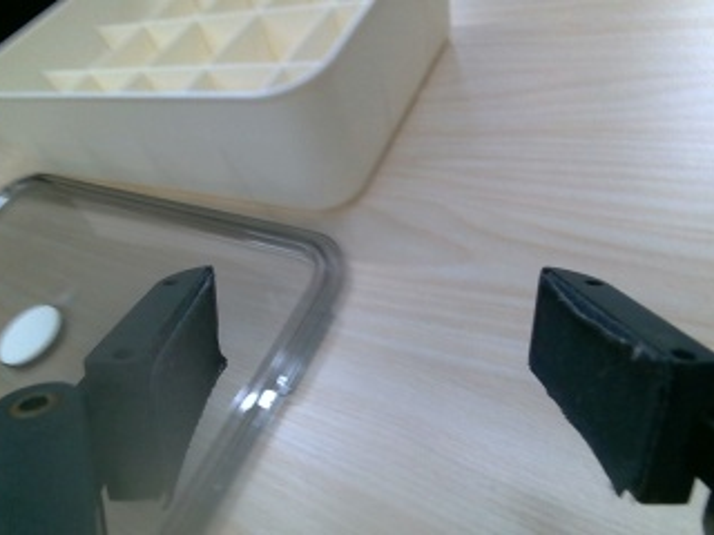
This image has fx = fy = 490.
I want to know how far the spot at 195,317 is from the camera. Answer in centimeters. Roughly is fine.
Maybe 8 centimeters.
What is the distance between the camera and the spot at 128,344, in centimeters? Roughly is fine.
The spot at 128,344 sits about 7 centimeters away.
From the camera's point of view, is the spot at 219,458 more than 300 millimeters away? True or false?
False.
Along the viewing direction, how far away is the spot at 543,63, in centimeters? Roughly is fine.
Approximately 28 centimeters.
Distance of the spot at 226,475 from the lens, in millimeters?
About 177 millimeters.
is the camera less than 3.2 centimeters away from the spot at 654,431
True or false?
False.
